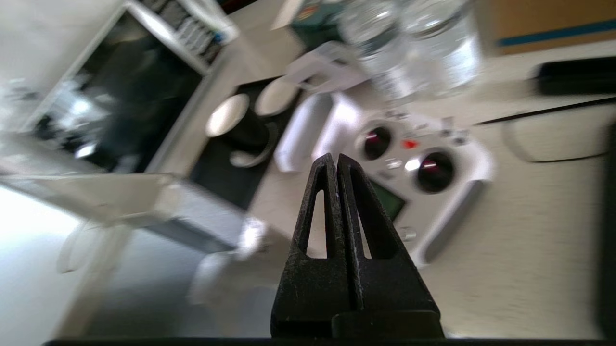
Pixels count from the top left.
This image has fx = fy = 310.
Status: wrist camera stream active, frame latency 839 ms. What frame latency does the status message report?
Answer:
The reported frame latency is 839 ms.
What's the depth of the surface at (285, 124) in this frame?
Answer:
24.4 in.
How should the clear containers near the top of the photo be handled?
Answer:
Gently, keeping them upright.
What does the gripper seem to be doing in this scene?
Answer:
Possibly moving over a cluttered tabletop.
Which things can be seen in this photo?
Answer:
A black gripper, a white device with two dark round knobs, clear glass containers, cups on a dark surface, and a black cable are in view.
